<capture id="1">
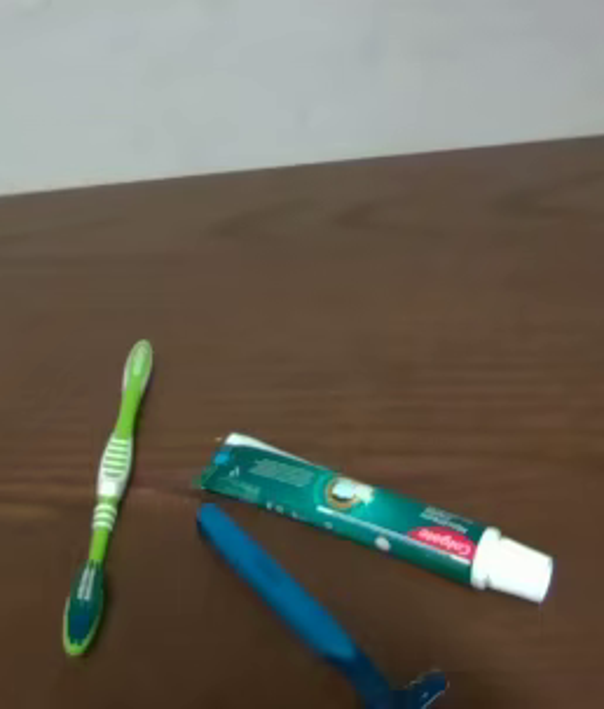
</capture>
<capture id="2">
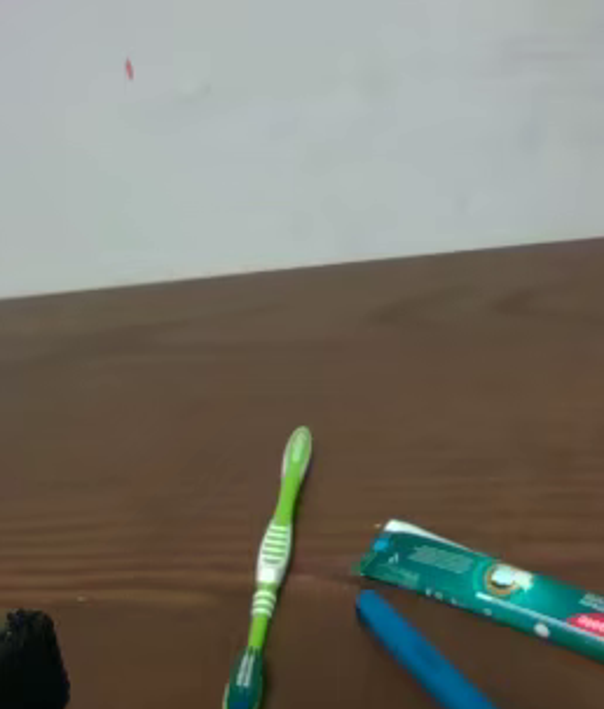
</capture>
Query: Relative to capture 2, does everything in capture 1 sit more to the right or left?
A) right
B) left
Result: B
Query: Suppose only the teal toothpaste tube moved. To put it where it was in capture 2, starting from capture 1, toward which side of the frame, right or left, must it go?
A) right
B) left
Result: A
